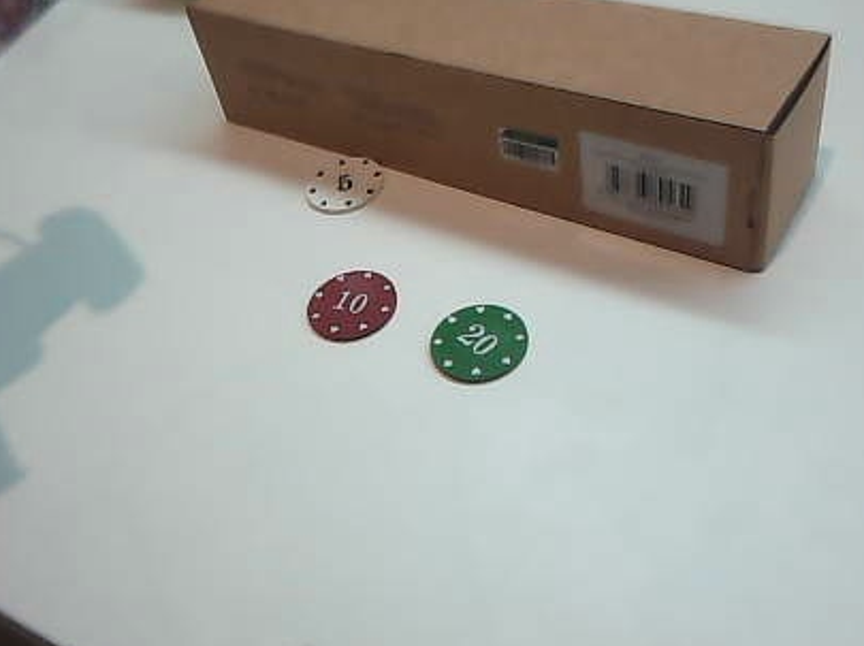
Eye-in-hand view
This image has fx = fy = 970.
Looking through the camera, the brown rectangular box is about fourteen inches away.
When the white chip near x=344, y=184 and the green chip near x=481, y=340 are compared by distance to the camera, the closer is the green chip.
